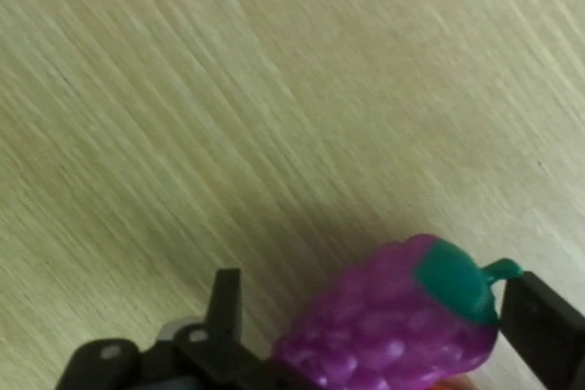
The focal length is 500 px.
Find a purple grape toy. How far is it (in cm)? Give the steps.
Location: (384, 315)
Edge pixels: (353, 266), (457, 375)
Size in the image = √((457 − 353)² + (375 − 266)²) = 151 px
True size ≈ 4.1 cm
Distance = focal length × true size ÷ size in the image = 500 × 4.1 ÷ 151 = 13.6 cm
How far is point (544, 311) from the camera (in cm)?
13.8
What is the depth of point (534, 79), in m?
0.17
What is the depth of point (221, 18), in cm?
16.0
